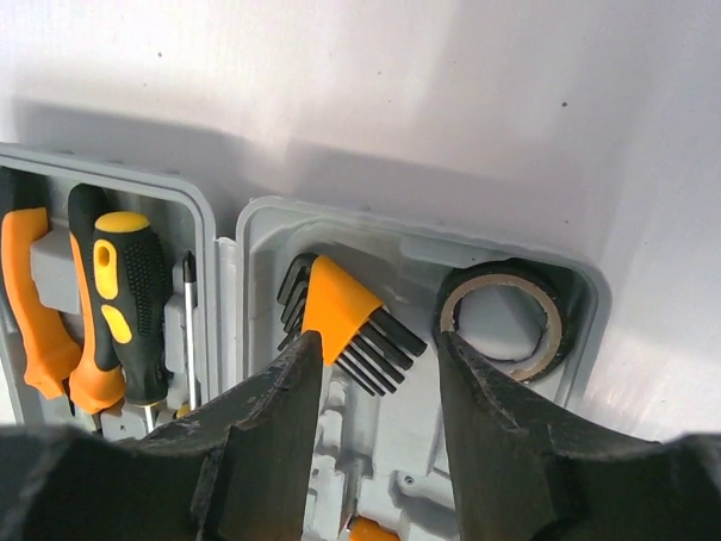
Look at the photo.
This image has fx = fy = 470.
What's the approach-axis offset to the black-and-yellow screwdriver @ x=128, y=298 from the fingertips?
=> Roughly 2.4 centimetres.
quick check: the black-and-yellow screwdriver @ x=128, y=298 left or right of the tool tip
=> The answer is left.
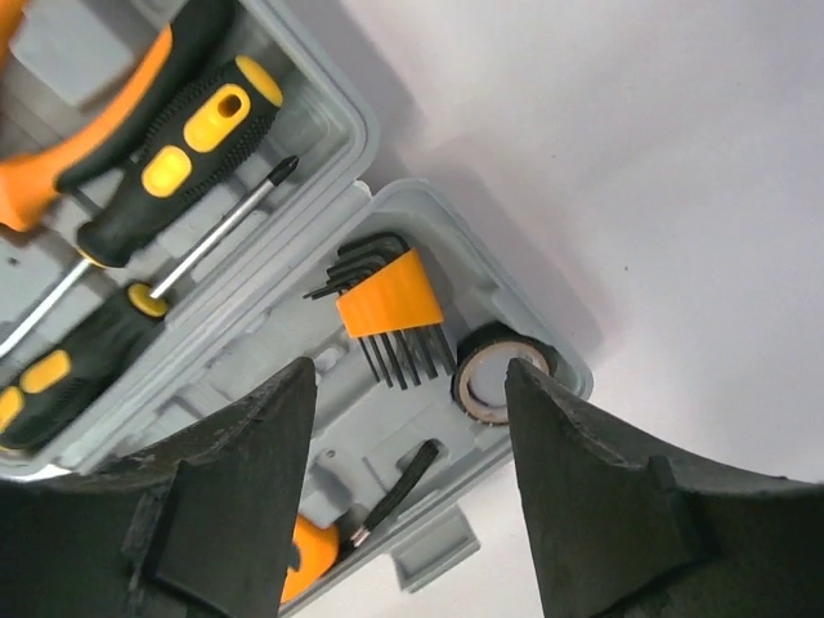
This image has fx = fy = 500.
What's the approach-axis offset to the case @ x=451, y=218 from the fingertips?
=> Roughly 5.4 centimetres.
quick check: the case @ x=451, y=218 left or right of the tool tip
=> The answer is right.
